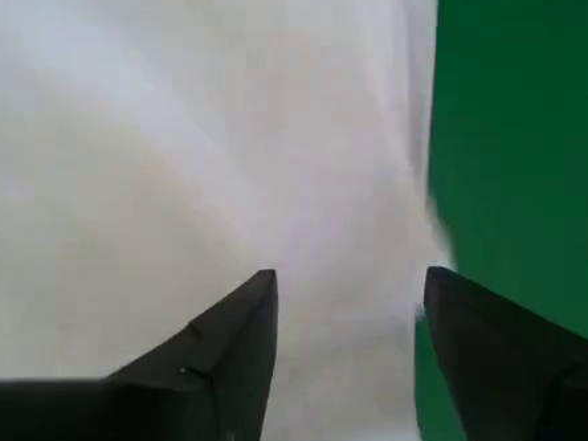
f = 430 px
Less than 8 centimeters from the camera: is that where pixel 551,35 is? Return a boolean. False
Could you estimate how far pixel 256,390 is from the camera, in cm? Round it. Close to 8 centimeters.
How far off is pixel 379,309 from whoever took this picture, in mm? Depth: 164 millimeters.
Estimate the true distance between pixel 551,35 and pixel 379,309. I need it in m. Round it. Somewhere around 0.14 meters.
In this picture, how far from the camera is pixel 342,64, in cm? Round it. Roughly 17 centimeters.
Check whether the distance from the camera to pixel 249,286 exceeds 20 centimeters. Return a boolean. False
